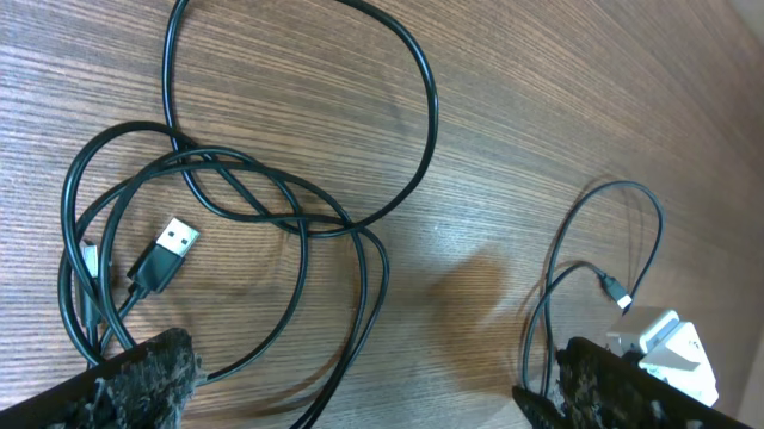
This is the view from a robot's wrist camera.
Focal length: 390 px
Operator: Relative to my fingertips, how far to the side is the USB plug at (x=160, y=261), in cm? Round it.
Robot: Left by 9 cm
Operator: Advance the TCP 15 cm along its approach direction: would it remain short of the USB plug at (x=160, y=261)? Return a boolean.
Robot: False
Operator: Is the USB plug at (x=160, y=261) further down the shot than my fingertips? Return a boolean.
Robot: False
